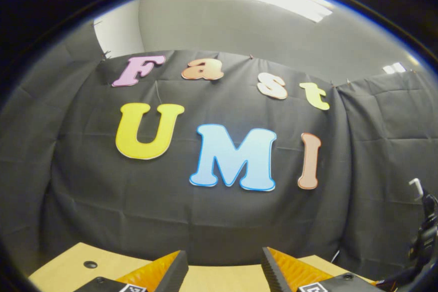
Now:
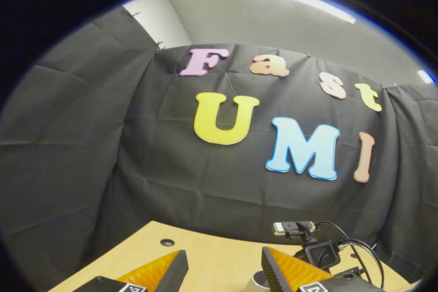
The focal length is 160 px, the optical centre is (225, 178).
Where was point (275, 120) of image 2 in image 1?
[200, 128]
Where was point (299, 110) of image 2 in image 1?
[230, 115]
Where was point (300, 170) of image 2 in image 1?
[229, 183]
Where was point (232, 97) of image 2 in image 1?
[156, 106]
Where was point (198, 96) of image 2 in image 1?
[123, 107]
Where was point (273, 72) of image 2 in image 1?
[205, 76]
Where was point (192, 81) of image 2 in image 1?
[122, 92]
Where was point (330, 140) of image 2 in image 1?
[264, 146]
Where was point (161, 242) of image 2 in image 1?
[85, 264]
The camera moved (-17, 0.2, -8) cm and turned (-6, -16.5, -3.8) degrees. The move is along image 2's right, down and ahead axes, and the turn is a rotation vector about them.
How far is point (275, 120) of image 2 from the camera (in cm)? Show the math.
In image 1: (200, 128)
Lens distortion: too large to triangulate
Estimated depth ≈ 81.3 cm
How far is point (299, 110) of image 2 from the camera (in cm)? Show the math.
In image 1: (230, 115)
Lens distortion: too large to triangulate
Estimated depth ≈ 80.4 cm
